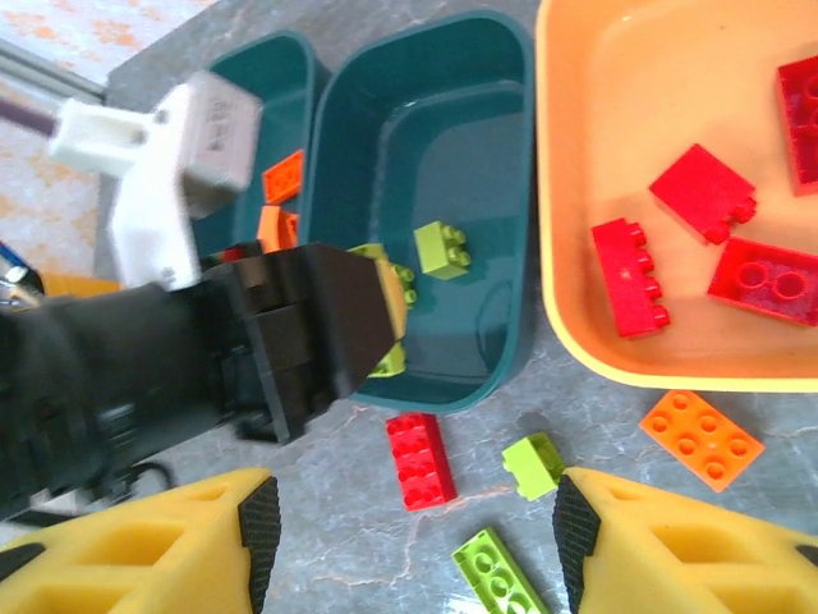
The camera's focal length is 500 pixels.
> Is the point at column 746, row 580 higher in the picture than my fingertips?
Nope.
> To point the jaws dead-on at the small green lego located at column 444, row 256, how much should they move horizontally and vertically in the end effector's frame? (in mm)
Right: 19 millimetres; down: 44 millimetres.
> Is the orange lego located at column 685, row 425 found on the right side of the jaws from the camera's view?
Yep.
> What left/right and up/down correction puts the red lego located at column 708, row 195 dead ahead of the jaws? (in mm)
Right: 148 millimetres; up: 12 millimetres.
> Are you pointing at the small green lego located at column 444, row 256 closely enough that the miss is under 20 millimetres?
Nope.
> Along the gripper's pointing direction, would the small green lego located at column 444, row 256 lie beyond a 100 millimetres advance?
Yep.
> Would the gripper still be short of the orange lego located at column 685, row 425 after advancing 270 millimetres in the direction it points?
Nope.
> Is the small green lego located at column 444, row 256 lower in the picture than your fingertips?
Nope.
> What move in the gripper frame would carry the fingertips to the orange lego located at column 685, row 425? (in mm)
Right: 140 millimetres; down: 97 millimetres; forward: 135 millimetres.
